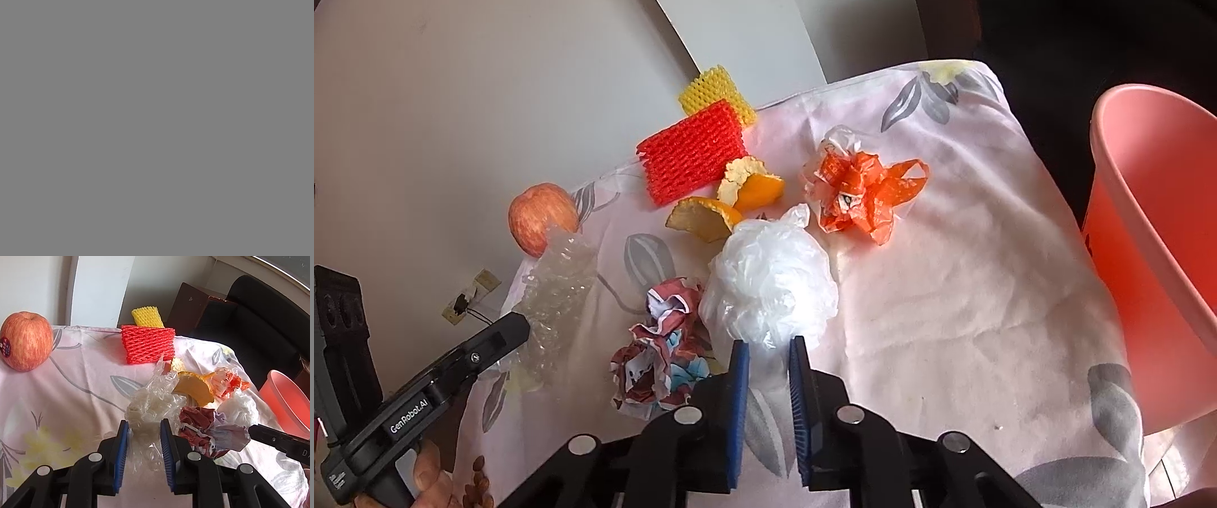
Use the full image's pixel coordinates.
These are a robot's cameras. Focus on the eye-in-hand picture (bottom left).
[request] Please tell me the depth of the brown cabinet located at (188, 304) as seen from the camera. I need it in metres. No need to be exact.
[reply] Roughly 0.81 m
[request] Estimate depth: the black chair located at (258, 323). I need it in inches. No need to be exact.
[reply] Roughly 38 in
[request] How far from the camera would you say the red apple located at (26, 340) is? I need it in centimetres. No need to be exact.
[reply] Roughly 16 cm
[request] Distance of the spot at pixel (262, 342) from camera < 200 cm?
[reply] Yes
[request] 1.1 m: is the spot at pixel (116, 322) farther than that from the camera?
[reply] No
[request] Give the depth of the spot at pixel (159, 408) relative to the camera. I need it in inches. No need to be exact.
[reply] Roughly 5 in
